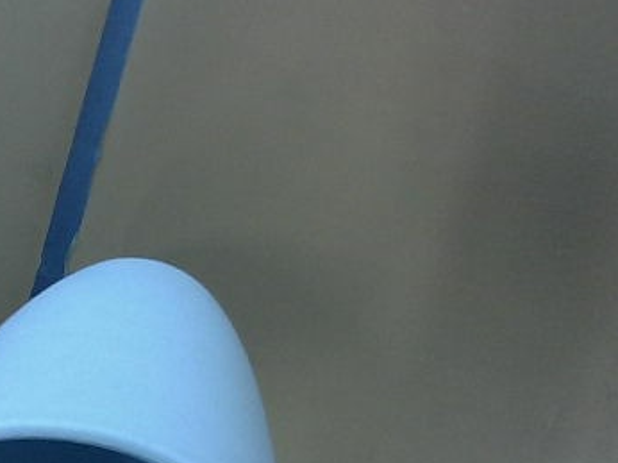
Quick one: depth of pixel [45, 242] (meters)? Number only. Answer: 0.270
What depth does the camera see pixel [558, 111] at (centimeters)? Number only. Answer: 31.8
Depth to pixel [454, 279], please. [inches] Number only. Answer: 12.1
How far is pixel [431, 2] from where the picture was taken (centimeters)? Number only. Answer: 30.6
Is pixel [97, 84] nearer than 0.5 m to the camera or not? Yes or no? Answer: yes
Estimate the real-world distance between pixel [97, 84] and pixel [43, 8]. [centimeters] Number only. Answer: 3.1
